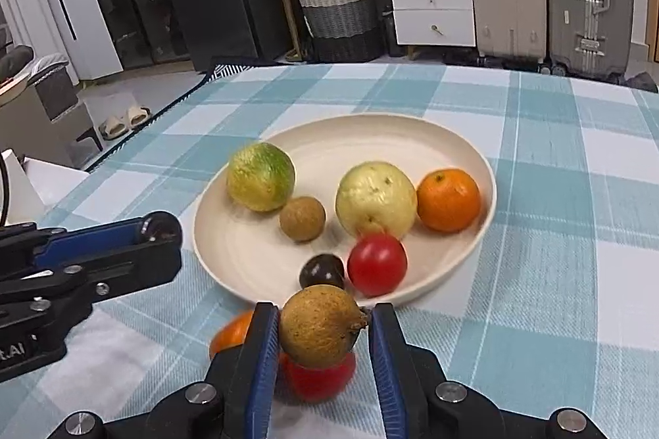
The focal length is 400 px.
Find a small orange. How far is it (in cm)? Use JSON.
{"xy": [448, 195], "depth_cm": 24.4}
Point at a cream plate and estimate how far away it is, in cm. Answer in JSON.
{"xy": [243, 249], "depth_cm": 28.3}
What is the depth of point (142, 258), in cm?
14.7
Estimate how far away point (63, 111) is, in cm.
155.7
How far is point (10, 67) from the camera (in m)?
1.538
